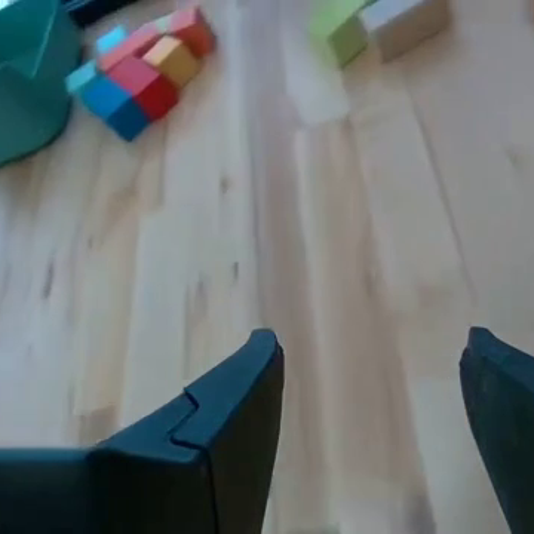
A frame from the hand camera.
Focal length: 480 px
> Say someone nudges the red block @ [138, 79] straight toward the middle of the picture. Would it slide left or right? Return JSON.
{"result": "right"}
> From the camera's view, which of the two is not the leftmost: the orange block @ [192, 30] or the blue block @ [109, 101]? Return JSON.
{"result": "the orange block"}
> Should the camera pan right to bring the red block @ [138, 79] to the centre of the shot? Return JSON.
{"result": "no"}
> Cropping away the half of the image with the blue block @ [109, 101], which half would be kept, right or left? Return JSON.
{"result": "right"}
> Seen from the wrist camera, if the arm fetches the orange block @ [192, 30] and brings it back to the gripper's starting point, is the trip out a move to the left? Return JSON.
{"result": "yes"}
